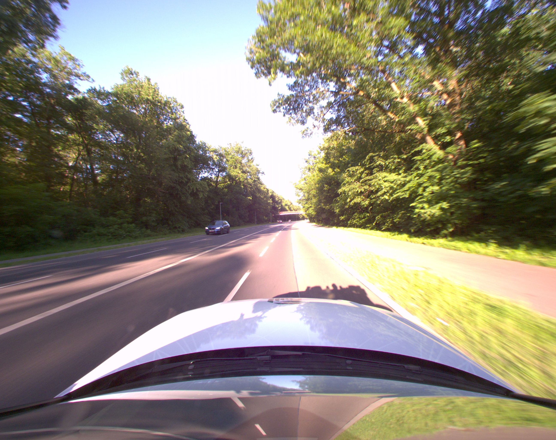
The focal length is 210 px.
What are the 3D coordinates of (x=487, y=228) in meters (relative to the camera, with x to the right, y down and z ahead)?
(8.72, 0.42, 8.83)

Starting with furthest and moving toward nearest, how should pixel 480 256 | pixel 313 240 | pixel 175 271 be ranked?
pixel 313 240
pixel 480 256
pixel 175 271

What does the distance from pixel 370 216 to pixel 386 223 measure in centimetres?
433

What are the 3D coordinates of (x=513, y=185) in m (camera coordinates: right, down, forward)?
(7.95, -1.12, 7.14)

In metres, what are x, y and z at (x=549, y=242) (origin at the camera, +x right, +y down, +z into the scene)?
(8.83, 0.77, 6.88)

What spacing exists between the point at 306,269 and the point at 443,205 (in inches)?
296

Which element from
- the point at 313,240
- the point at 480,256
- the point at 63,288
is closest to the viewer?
the point at 63,288

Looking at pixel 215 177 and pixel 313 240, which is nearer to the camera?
pixel 313 240

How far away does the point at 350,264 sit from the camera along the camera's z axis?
22.9ft

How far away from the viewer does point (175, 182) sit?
24.7 m

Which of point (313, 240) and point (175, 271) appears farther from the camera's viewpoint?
point (313, 240)

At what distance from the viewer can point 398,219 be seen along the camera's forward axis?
14.3 m

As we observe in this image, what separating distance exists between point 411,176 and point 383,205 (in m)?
5.67

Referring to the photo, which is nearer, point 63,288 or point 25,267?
point 63,288

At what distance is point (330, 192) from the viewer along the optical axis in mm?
26713

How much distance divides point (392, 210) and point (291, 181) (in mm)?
45352

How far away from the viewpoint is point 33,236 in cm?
1339

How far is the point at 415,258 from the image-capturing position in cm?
749

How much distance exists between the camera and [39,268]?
734 cm

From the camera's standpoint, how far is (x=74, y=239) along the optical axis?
56.8 ft

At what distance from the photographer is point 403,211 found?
48.2 feet

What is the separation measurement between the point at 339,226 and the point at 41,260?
92.2 feet

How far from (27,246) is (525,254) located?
78.4 feet
